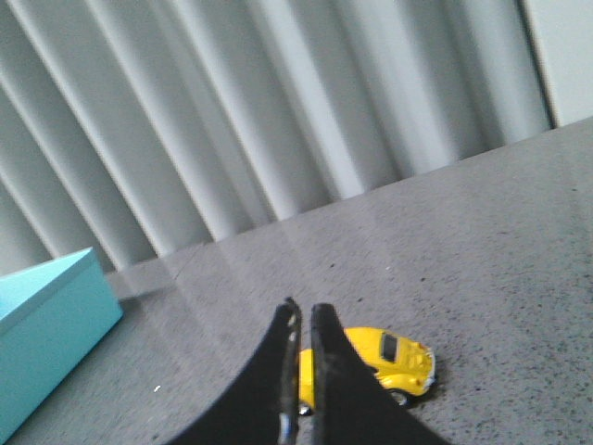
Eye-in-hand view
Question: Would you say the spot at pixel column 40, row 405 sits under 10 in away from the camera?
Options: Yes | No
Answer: No

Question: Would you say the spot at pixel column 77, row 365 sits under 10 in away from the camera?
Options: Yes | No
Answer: No

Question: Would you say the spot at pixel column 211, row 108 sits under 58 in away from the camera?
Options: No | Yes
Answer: Yes

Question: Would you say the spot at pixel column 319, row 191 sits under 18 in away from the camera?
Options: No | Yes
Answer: No

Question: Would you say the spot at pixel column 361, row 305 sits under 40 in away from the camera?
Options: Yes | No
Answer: Yes

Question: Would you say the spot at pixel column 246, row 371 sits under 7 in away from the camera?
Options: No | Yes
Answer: Yes

